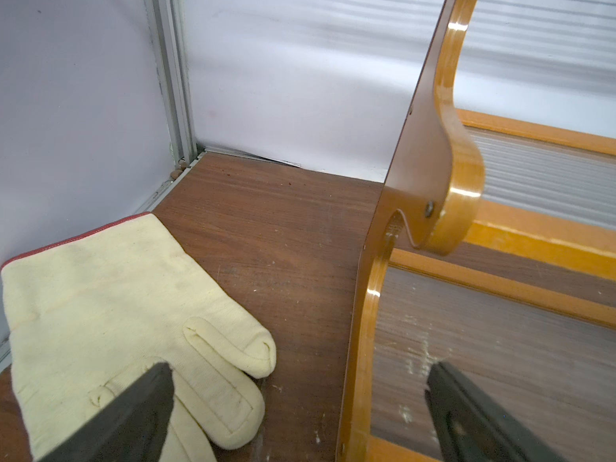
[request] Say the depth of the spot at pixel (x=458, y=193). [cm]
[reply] 9.1
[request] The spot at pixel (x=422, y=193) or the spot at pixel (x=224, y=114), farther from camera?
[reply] spot at pixel (x=224, y=114)
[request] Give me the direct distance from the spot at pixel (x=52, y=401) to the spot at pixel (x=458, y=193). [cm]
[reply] 24.3
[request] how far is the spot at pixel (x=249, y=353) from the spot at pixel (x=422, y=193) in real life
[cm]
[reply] 15.6
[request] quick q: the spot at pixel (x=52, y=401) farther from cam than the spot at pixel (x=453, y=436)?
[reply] yes
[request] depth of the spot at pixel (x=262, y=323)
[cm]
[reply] 23.0
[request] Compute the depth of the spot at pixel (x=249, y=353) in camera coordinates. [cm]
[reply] 19.5
